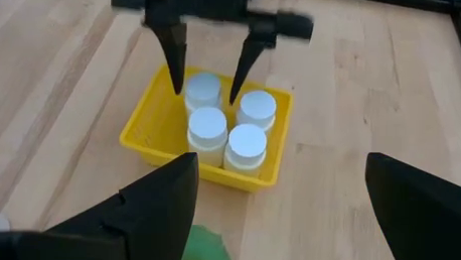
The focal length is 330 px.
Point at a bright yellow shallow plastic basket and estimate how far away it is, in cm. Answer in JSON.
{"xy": [154, 132], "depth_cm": 36.8}
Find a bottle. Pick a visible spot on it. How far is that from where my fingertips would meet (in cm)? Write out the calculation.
Where the fingertips would meet: at (281, 166), depth ≈ 10.9 cm
Bottle: at (208, 122), depth ≈ 30.9 cm
Forward = object depth - fingertip depth = 30.9 - 10.9 = 20.0 cm
Right of the fingertips ≈ -4.9 cm
Down from the fingertips ≈ -0.7 cm
Distance = √(forward² + right² + down²) = √(20.0² + (-4.9)² + (-0.7)²) = 20.6 cm
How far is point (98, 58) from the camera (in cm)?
43.2
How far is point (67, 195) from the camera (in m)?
0.328
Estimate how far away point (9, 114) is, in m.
0.373
